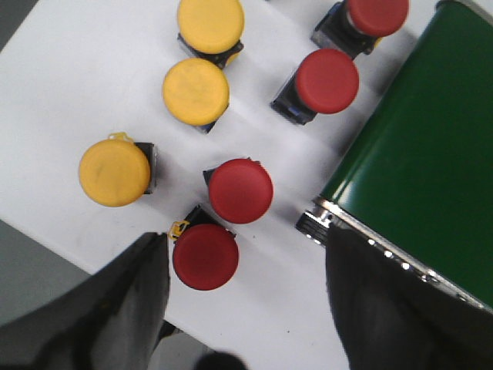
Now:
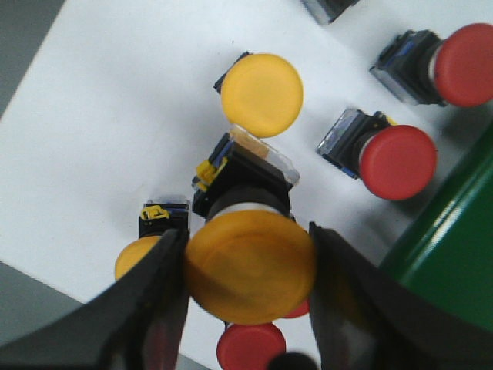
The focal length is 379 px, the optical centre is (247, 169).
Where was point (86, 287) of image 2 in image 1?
[53, 229]
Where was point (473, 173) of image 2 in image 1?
[392, 96]
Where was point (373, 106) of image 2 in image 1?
hidden
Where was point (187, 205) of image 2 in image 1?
[152, 145]
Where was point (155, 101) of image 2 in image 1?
[128, 55]
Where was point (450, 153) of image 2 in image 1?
hidden
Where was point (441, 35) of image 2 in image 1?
hidden
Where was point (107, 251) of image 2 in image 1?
[76, 194]
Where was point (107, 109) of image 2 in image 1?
[85, 60]
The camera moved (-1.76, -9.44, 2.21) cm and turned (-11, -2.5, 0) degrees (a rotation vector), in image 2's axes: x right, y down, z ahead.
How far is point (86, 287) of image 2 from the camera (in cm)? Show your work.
Same point in image 1: (53, 229)
Lens distortion: small
Without the rotation = (53, 229) rotated by (11, 2.5, 0) degrees = (76, 155)
Shift in y = 155 − 287 = -132 px
Pixels from centre = 155 − 169 = -14 px
Depth = (focal length × move down − pixels from centre × move ahead) / shift = (379 × (-9.44) − (-14) × 2.21) / (-132) = (-3577.76 − (-30.94)) / (-132) = -3546.82 / (-132) = 26.9 cm
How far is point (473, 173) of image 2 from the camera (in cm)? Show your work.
Same point in image 1: (392, 96)
Lens distortion: small
Without the rotation = (392, 96) rotated by (11, 2.5, 0) degrees = (421, 14)
Shift in y = 14 − 173 = -159 px
Pixels from centre = 14 − 169 = -155 px
Depth = (focal length × move down − pixels from centre × move ahead) / shift = (379 × (-9.44) − (-155) × 2.21) / (-159) = (-3577.76 − (-342.55)) / (-159) = -3235.21 / (-159) = 20.3 cm
